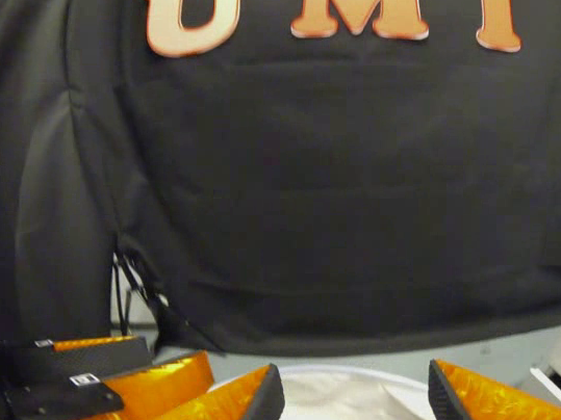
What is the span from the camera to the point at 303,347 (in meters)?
1.07

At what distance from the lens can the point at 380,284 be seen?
0.98 meters

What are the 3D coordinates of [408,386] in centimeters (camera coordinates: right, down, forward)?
(16.1, 27.5, 36.9)

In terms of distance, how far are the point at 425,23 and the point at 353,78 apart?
30.4cm

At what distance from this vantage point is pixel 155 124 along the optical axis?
91.2 cm

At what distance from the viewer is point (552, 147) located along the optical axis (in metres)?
0.80

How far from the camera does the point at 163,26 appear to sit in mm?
823

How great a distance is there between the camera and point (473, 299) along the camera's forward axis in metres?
0.95

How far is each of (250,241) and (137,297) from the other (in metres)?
0.49

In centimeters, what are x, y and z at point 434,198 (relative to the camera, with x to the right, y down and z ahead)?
(44.4, -4.1, 89.0)

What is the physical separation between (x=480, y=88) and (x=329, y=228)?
66.0 cm

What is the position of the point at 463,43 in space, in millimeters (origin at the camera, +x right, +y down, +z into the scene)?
(513, -578, 765)

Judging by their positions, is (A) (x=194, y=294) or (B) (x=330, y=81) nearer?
(B) (x=330, y=81)

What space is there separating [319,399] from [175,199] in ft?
2.48

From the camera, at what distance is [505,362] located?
2.463ft

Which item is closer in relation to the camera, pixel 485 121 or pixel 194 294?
pixel 485 121

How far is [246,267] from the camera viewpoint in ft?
3.40

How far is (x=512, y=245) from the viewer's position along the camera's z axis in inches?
35.09

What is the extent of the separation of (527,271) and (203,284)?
1.12 metres

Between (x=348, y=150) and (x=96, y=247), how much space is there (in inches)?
32.89

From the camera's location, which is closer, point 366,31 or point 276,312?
point 366,31
